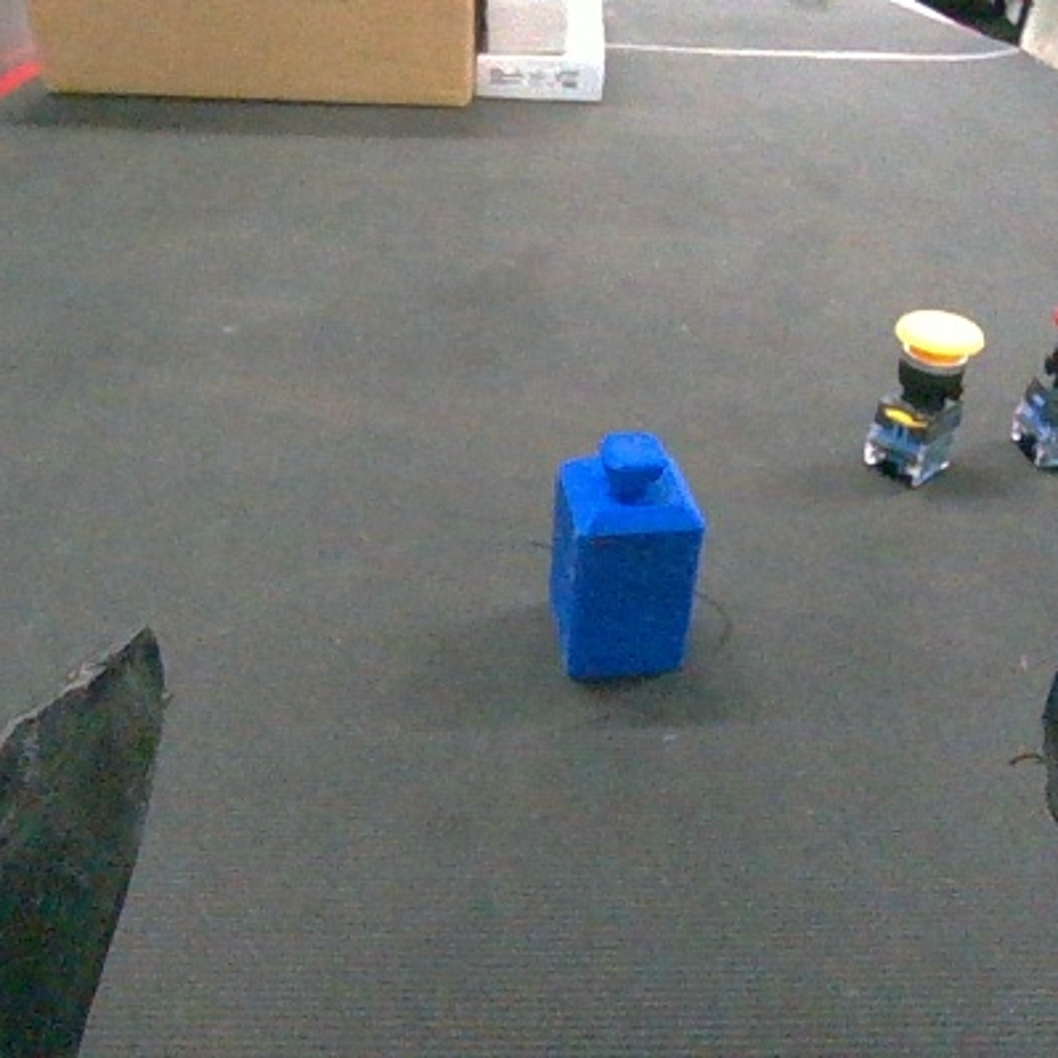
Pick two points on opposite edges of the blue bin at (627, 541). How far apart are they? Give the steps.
True size ≈ 9.4 cm
Endpoints: (620, 676), (634, 433)
Size in pixels = √((634 − 620)² + (676 − 433)²) = 243 px
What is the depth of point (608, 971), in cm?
31.1
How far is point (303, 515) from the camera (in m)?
0.495
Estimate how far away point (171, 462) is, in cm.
53.3
